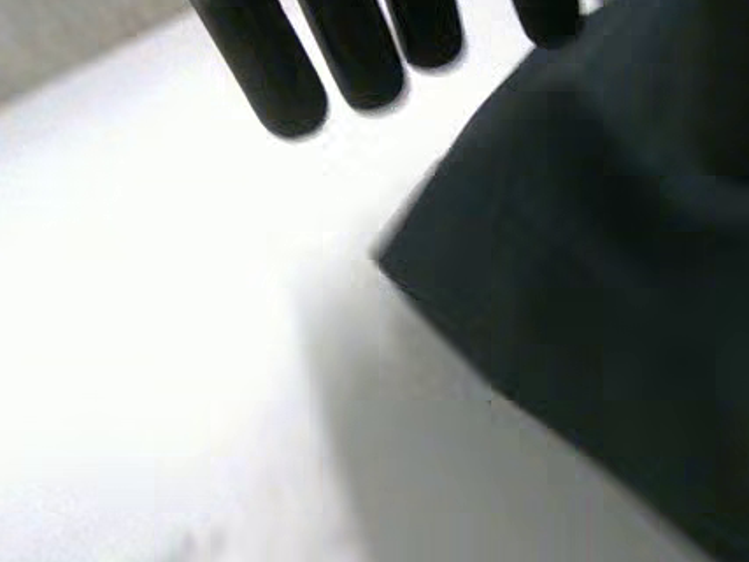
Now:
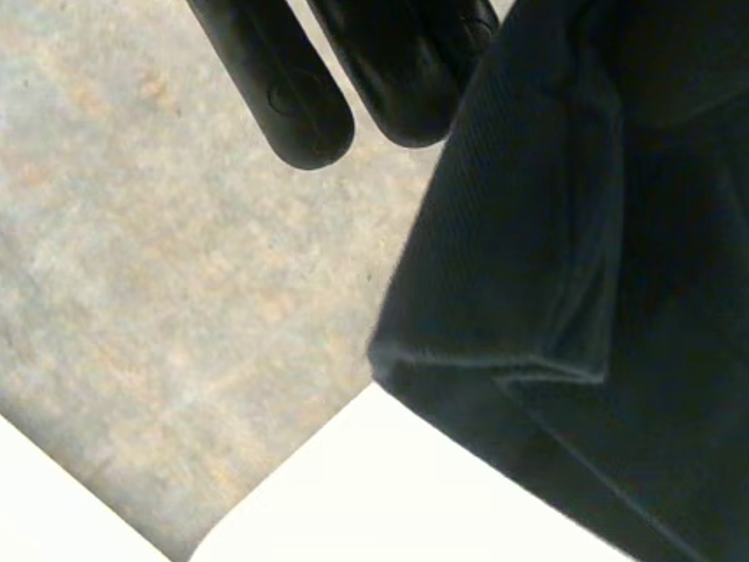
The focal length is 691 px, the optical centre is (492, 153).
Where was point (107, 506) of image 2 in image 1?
out of view
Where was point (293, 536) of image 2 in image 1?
[34, 146]
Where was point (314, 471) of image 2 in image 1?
[84, 90]
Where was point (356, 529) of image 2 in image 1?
[106, 144]
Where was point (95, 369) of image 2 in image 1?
out of view
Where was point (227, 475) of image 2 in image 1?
out of view
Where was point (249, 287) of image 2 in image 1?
out of view
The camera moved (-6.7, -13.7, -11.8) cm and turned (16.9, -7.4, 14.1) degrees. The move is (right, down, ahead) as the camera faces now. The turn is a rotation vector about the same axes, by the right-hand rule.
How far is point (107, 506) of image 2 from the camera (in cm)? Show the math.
Same point in image 1: out of view, so can't triangulate
Depth ≈ 72.7 cm
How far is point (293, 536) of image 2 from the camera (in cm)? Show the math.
Same point in image 1: (34, 146)
Lens distortion: small
Corrected for the turn = (34, 146) rotated by (-16.9, 7.4, -14.1) degrees = (165, 449)
Disparity in x = 165 − 293 = -128 px
Pixels from centre = 165 − 492 = -327 px
Depth = (focal length × move right − pixels from centre × move ahead) ÷ disparity = (691 × (-6.7) − (-327) × (-11.8)) ÷ (-128) = (-4629.7 − 3858.6) ÷ (-128) = -8488.3 ÷ (-128) = 66.3 cm
